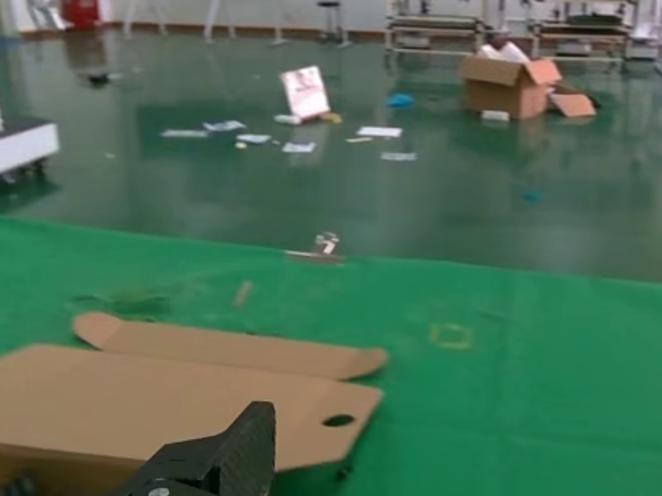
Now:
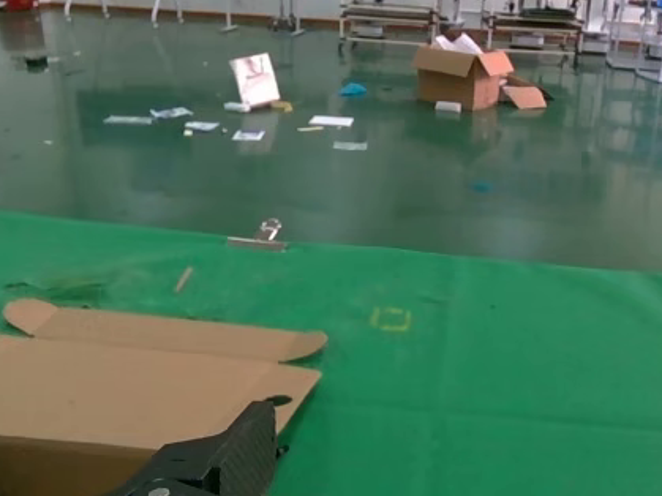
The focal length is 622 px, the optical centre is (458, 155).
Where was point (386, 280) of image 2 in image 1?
[444, 295]
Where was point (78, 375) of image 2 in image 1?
[143, 390]
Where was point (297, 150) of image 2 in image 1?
[346, 161]
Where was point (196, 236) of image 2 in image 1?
[254, 249]
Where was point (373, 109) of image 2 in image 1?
[420, 119]
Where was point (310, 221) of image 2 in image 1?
[360, 232]
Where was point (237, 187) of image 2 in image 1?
[289, 198]
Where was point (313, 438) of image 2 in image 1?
[376, 459]
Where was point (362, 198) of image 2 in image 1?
[411, 208]
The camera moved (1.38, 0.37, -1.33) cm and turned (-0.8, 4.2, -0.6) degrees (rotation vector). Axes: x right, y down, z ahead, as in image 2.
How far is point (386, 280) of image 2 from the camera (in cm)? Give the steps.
In image 1: (444, 295)
Lens distortion: small
Corrected for the turn = (444, 295) rotated by (0.8, -4.2, 0.6) degrees = (397, 286)
Disparity in x = 397 − 386 = 11 px
Pixels from centre = 397 − 458 = -61 px
Depth = (focal length × move right − pixels from centre × move ahead) / disparity = (622 × 1.38 − (-61) × (-1.33)) / 11 = (858.36 − 81.13) / 11 = 777.23 / 11 = 70.7 cm
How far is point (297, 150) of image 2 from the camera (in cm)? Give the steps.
In image 1: (346, 161)
Lens distortion: small
Corrected for the turn = (346, 161) rotated by (0.8, -4.2, 0.6) degrees = (298, 151)
Disparity in x = 298 − 297 = 1 px, too small to triangulate
Depth ≈ 334.8 cm
